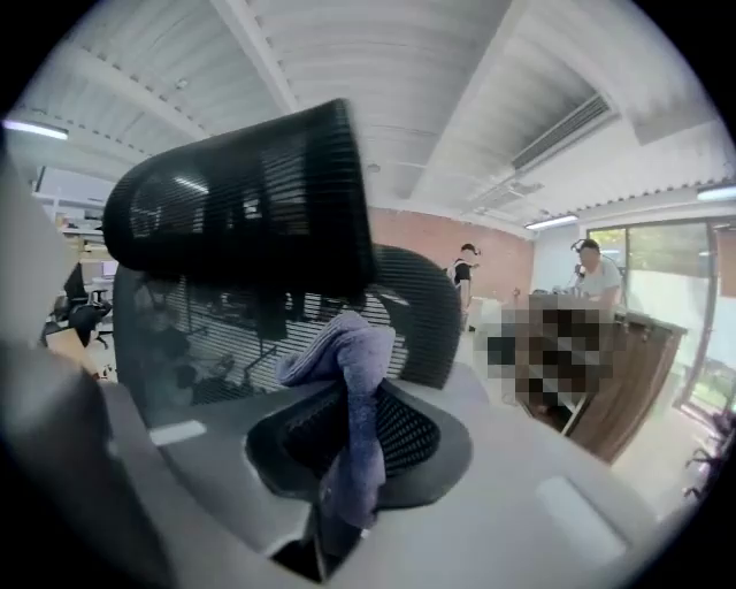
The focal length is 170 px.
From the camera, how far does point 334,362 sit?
0.311 ft

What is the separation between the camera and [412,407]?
6.8cm

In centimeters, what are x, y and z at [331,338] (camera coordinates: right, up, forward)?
(-2.0, -2.7, 9.4)

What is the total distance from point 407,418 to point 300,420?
4.8 centimetres

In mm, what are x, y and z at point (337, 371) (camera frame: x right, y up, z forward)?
(-17, -47, 95)

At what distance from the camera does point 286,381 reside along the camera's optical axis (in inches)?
3.66

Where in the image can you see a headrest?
[242, 196]

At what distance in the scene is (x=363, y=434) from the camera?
87mm

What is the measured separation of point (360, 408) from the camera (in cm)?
8.9

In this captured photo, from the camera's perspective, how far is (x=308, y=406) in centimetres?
6.7

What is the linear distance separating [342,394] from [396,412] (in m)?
0.03

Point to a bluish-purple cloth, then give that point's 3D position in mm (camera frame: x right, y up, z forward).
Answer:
(365, 397), at (-1, -61, 89)

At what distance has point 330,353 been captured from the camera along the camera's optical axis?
9.4cm

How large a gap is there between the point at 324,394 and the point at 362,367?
0.080 feet

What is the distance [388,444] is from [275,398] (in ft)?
0.22

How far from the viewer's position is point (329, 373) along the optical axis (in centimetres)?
9.5

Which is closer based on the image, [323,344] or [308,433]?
[308,433]

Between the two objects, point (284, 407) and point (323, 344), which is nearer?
point (284, 407)
